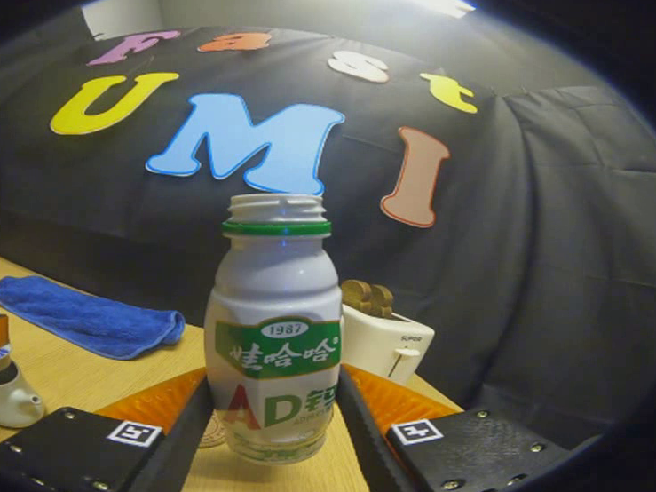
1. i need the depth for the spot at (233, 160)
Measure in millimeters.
478 mm
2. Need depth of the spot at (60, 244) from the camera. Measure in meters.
0.372 m
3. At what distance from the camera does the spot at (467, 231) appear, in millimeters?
624 mm
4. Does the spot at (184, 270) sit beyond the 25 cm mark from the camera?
yep
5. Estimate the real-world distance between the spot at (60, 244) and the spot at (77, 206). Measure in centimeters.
11.4 cm
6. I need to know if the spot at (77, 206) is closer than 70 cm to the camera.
yep
